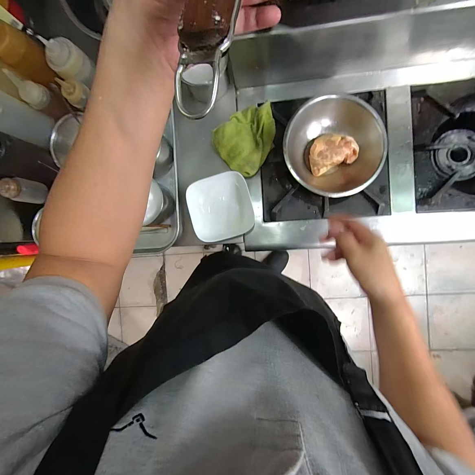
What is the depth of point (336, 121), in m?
0.466
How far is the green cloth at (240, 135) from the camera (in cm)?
54.6
